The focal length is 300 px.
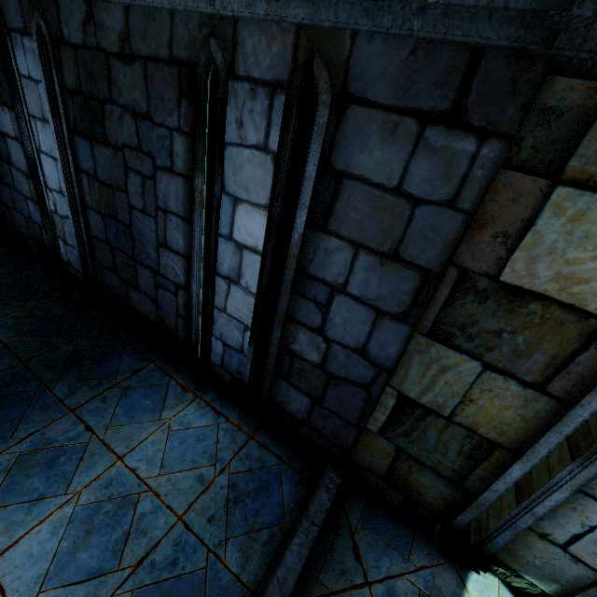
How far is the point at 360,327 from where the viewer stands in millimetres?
2654

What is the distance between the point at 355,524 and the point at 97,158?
17.0 ft

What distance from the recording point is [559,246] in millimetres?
1772

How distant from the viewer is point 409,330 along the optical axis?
95.3 inches

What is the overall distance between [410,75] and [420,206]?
78 cm

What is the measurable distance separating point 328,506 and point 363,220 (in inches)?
110

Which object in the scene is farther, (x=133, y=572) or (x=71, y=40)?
(x=71, y=40)

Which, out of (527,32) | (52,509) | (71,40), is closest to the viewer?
(527,32)

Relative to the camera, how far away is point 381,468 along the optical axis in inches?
126

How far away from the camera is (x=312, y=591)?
2.56 metres

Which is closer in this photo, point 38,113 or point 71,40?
point 71,40

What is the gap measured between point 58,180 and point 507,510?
6.77m

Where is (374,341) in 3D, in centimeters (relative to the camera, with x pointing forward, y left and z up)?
(262, -67, -38)

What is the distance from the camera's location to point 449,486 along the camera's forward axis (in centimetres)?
282

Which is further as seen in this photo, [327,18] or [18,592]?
[18,592]

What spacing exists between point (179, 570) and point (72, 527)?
1017mm

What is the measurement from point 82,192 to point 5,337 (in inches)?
89.3

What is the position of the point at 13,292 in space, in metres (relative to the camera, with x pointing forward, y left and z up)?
(4.90, 4.68, 0.10)

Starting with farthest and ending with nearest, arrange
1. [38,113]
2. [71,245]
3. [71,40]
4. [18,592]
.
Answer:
[71,245] > [38,113] > [71,40] > [18,592]

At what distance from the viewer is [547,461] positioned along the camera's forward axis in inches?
96.9

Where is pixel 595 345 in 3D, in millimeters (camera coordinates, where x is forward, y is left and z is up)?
(1855, -1847, -293)

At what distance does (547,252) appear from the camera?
5.94 ft

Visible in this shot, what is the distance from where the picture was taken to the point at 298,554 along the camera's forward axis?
2.63 meters
